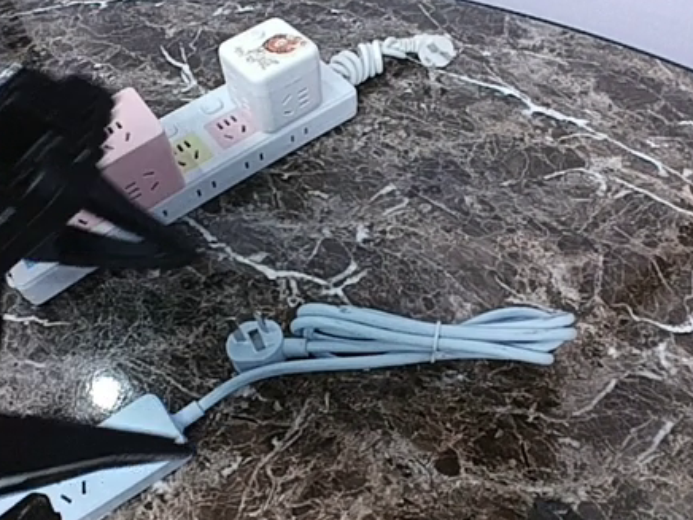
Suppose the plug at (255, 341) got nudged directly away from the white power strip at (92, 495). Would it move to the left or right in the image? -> Right.
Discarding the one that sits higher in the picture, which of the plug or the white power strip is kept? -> The white power strip.
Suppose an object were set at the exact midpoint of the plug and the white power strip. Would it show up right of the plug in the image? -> No.
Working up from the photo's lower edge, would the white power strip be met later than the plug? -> No.
